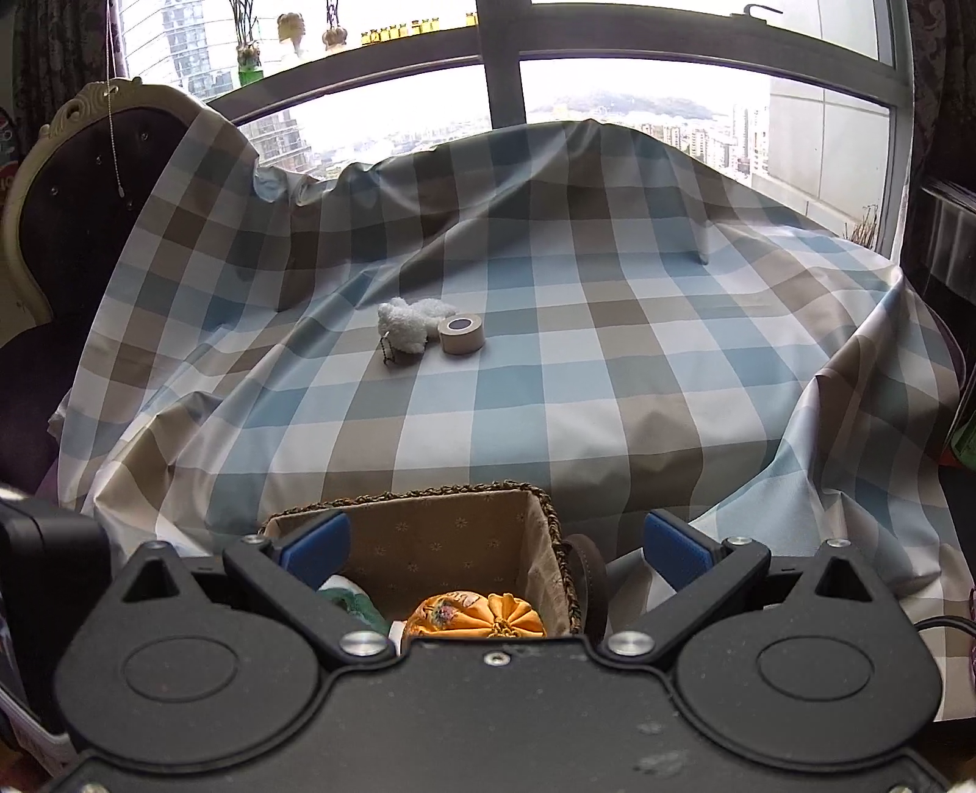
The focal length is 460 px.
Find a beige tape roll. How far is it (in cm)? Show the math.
Position in the image: (462, 331)
Opposite edges: (440, 337), (483, 331)
Size in pixels = sqrt((483 - 440)^2 + (337 - 331)^2) = 43 px
Real size ≈ 4.5 cm
Depth = focal length * real size / size in pixels = 460 * 4.5 / 43 = 48.1 cm
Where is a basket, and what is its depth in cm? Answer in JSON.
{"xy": [479, 538], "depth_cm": 33.9}
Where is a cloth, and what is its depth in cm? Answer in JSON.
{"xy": [689, 351], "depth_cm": 42.9}
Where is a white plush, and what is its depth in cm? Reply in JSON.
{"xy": [415, 323], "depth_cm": 46.7}
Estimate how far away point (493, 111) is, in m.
0.728
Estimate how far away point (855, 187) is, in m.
0.907
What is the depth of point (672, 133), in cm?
87.0
